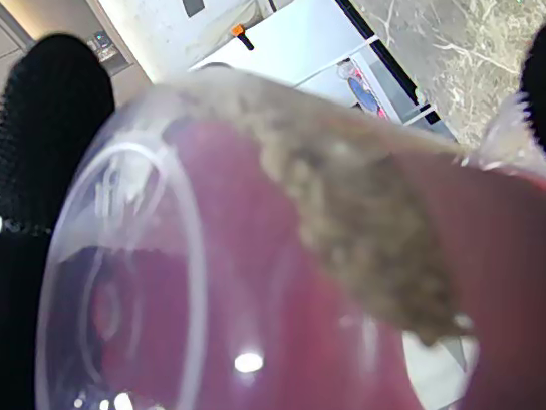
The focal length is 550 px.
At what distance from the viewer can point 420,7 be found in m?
0.955

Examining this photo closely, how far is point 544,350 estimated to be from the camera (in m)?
0.064

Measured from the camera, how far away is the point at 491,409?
6.3 centimetres

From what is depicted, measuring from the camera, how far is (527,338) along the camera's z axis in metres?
0.064
